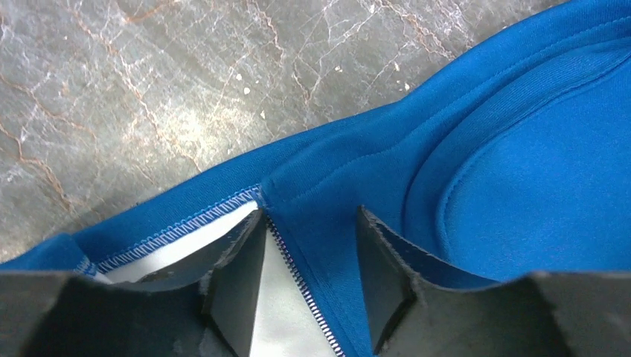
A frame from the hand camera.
Check whether the distance from the camera to the surface at column 253, row 58 exceeds 10 cm.
Answer:
Yes
What's the distance to the surface at column 607, row 150 from the camera position? In cm, please.
Answer:
15.5
What depth does the camera see the surface at column 140, row 18 at? In cm, please.
Answer:
14.7
How far back from the lens is the surface at column 492, row 162? In cm, please.
Answer:
14.7
From the camera, how far is the surface at column 597, row 17? In cm, please.
Answer:
14.9
Tell me the distance between the surface at column 492, row 162 and the surface at column 253, row 58. In cm, please.
Answer:
12.1
